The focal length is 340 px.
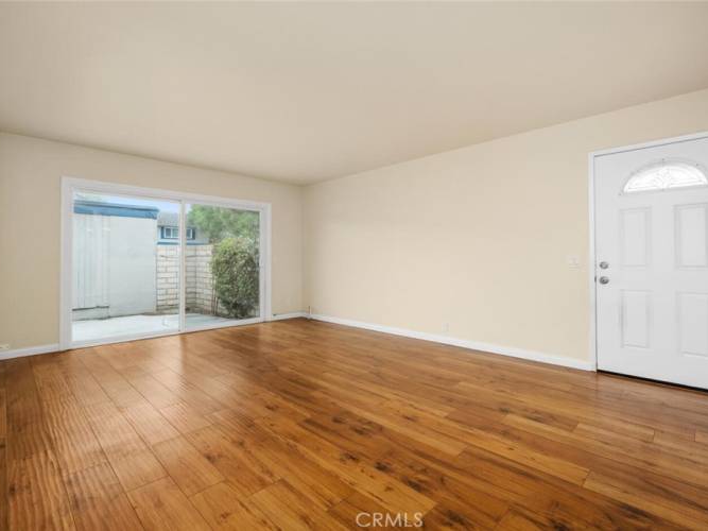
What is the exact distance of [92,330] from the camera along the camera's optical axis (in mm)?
4737

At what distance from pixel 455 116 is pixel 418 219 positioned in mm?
1693

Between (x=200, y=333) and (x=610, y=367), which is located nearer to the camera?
(x=610, y=367)

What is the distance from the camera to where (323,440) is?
84.6 inches

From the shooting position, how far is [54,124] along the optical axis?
387 centimetres

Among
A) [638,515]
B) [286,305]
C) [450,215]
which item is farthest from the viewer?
[286,305]

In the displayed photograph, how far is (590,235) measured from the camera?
333cm

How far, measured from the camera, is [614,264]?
127 inches

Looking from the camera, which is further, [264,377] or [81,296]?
[81,296]

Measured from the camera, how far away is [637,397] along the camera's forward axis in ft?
8.75

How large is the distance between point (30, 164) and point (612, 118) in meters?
6.41

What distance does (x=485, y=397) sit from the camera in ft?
8.98

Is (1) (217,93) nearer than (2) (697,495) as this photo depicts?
No

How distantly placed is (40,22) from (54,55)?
0.39 m

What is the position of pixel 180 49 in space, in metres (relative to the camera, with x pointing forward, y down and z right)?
(2.49, -1.52, -1.21)

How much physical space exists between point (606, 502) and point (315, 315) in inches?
216

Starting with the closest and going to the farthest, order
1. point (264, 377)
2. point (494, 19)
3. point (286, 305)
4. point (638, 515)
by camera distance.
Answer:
point (638, 515)
point (494, 19)
point (264, 377)
point (286, 305)

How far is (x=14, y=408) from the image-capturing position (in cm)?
275

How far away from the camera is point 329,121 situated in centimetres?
370

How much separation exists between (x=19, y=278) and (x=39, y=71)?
8.51 ft

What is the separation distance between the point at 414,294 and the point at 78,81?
4.19 m

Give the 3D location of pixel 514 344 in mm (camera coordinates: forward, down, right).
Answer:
(3860, 914, 1865)

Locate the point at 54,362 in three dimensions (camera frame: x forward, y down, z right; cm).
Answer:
(395, 106, -325)
